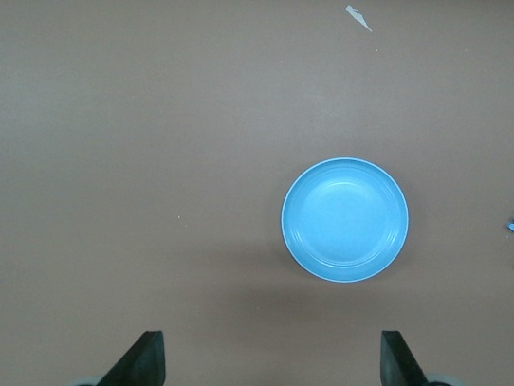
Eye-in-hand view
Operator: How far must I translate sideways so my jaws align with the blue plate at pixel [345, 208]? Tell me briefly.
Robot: From here, 88 millimetres to the right.
